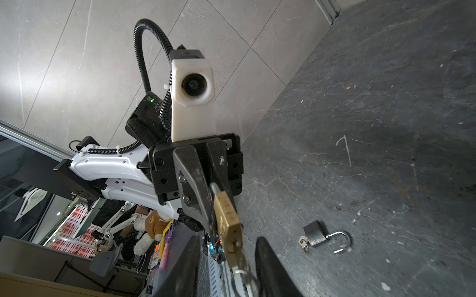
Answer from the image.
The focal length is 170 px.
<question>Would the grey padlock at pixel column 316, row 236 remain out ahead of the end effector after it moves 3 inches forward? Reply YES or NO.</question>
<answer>YES</answer>
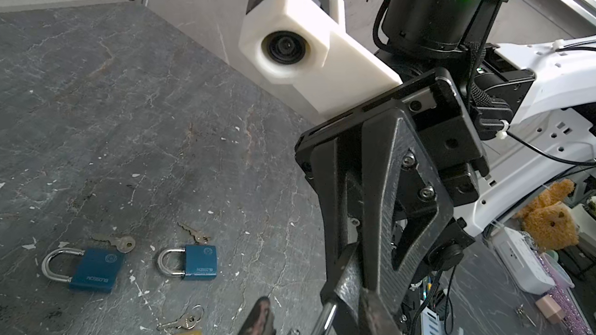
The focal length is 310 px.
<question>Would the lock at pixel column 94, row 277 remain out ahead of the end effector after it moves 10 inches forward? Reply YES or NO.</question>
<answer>NO</answer>
